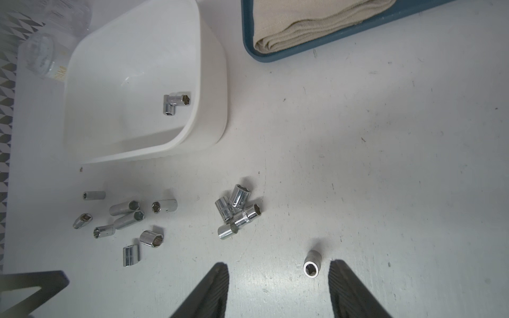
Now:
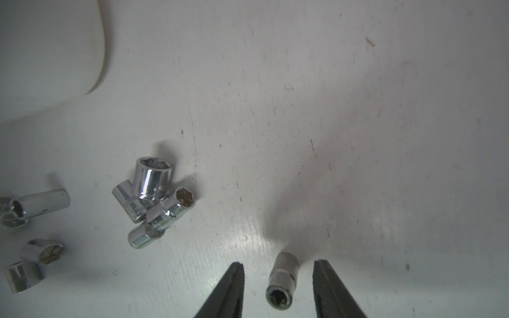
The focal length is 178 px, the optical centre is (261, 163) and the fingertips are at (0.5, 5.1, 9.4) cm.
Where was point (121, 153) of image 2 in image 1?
[219, 180]
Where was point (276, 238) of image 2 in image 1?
[308, 241]
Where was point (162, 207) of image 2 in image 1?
[244, 213]
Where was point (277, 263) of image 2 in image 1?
[308, 257]
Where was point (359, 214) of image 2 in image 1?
[359, 228]
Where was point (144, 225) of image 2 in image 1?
[229, 224]
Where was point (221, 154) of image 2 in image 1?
[280, 187]
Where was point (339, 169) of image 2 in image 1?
[347, 201]
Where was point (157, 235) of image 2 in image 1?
[235, 232]
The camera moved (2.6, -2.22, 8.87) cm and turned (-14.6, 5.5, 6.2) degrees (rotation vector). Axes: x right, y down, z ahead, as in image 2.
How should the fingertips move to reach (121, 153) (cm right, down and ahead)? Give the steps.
Same point in image 1: (219, 180)
Lens distortion: small
Corrected for the turn = (219, 180) rotated by (14.6, -5.5, -6.2) degrees = (200, 140)
Shift in x = 200 - 121 = 79 px
Pixels from centre = 200 - 261 = -61 px
Depth = (focal length * move right - pixels from centre * move ahead) / shift = (178 * 2.6 - (-61) * 8.87) / 79 = (462.8 - (-541.07)) / 79 = 1003.87 / 79 = 12.7 cm
Right of the camera = (x - centre x) * depth / focal length = (121 - 261) * 12.7 / 178 = -10.0 cm
Down from the camera = (y - centre y) * depth / focal length = (153 - 163) * 12.7 / 178 = -0.7 cm
Offset = (right, down, depth) - fingertips = (-10.0, -0.7, 12.7) - (0.5, 5.1, 9.4) = (-10.5, -5.8, 3.3) cm
If I closed now, would that point be between the fingertips? no
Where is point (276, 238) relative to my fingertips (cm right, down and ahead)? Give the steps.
Same point in image 1: (308, 241)
Lens distortion: small
Corrected for the turn = (308, 241) rotated by (14.6, -5.5, -6.2) degrees = (293, 186)
Shift in y = 186 - 238 = -52 px
Pixels from centre = 186 - 163 = 23 px
Depth = (focal length * move down - pixels from centre * move ahead) / shift = (178 * (-2.22) - 23 * 8.87) / (-52) = (-395.16 - 204.01) / (-52) = -599.17 / (-52) = 11.5 cm
Right of the camera: about 0.9 cm
Down from the camera: about 4.5 cm
Offset = (right, down, depth) - fingertips = (0.9, 4.5, 11.5) - (0.5, 5.1, 9.4) = (0.4, -0.6, 2.1) cm
If I closed now, would that point be between the fingertips? no
